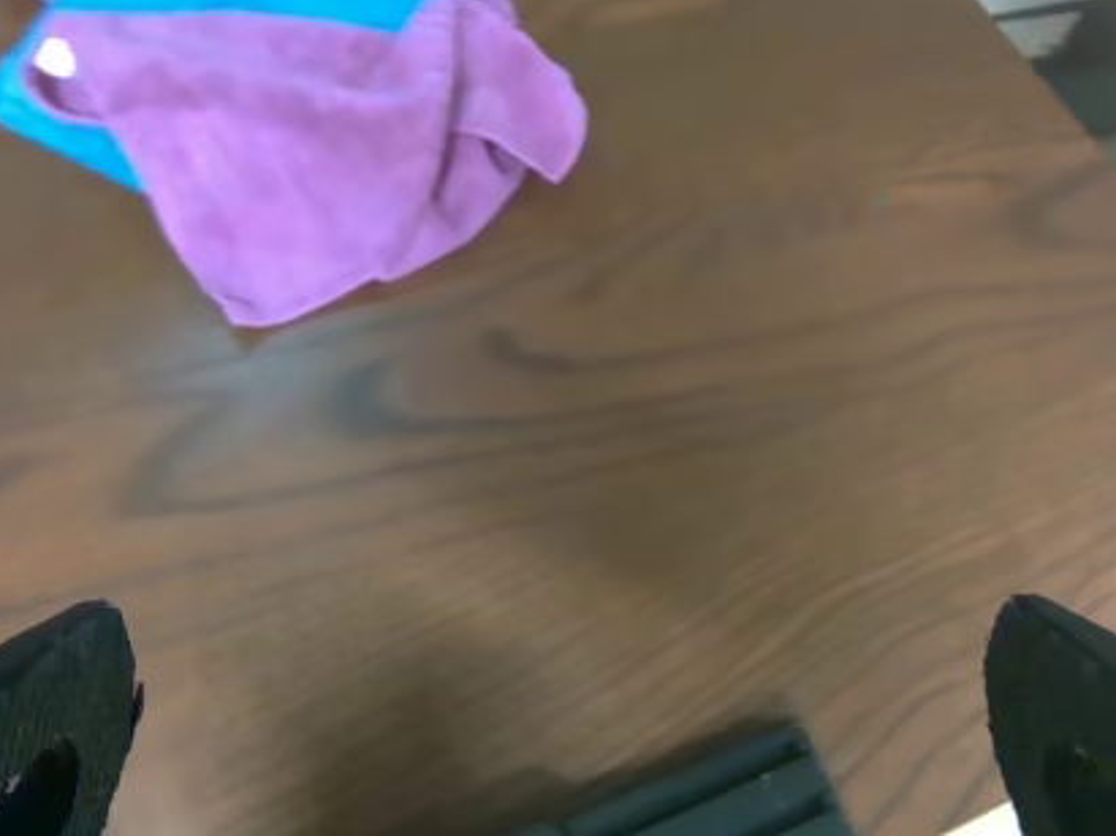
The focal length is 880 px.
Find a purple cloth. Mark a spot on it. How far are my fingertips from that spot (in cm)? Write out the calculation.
Where the fingertips would meet: at (544, 667), depth: about 9.5 cm
Purple cloth: at (332, 142), depth: about 42.7 cm
Ahead = object depth - fingertip depth = 42.7 - 9.5 = 33.2 cm
Right of the fingertips: about -10.3 cm
Down from the fingertips: about -13.2 cm
Total distance = sqrt(ahead^2 + right^2 + down^2) = sqrt(33.2^2 + (-10.3)^2 + (-13.2)^2) = 37.2 cm
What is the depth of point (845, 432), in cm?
41.9
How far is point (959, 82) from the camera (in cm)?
54.5
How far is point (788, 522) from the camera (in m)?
0.395
